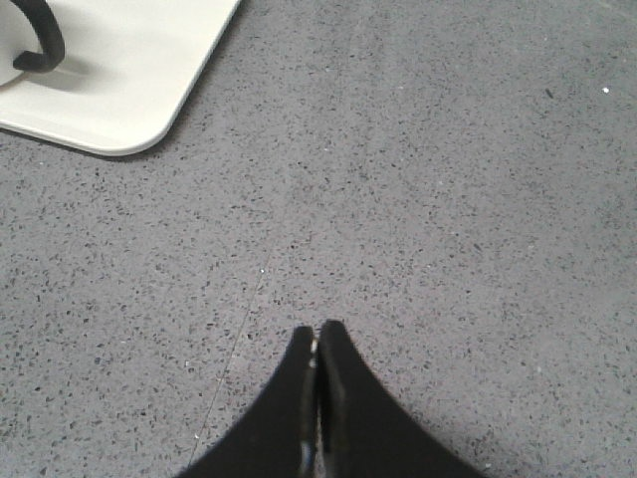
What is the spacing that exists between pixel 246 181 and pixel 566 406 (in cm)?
22.4

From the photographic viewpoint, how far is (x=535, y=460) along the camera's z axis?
0.246 metres

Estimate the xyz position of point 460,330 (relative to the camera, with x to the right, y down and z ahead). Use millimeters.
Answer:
(82, 58, 279)

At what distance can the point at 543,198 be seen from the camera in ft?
1.114

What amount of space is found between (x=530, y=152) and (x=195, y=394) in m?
0.282

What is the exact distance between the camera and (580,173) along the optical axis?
0.356 m

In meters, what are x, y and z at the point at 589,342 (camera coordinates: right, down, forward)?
(0.158, 0.066, 0.285)

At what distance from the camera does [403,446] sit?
2.63 inches

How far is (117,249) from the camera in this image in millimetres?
280

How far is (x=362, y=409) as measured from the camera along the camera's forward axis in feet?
0.253

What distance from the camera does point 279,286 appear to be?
0.280 metres

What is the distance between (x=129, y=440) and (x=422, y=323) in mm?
161

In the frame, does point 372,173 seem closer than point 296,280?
No

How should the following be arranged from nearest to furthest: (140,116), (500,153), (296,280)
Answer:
(296,280), (140,116), (500,153)

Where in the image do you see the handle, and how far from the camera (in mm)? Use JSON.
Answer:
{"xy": [50, 38], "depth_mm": 298}

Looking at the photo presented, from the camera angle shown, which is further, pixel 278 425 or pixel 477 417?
pixel 477 417

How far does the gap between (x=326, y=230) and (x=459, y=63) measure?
205 mm

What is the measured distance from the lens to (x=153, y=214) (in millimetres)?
295
